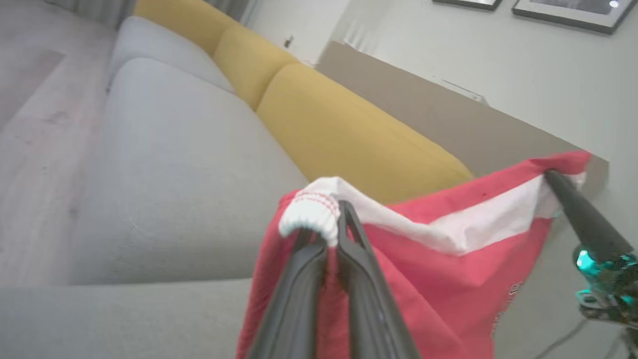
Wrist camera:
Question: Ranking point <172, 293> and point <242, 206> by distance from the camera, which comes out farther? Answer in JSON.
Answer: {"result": "point <242, 206>"}

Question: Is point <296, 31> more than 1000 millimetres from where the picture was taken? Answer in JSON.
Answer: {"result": true}

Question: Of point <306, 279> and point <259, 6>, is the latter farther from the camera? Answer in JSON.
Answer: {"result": true}

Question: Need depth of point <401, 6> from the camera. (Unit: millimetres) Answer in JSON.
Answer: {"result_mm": 1716}

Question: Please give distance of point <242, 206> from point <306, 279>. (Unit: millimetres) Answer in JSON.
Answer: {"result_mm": 523}

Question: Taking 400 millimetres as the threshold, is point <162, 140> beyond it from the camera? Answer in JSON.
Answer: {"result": true}

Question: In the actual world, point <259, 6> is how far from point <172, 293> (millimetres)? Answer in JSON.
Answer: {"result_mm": 3214}

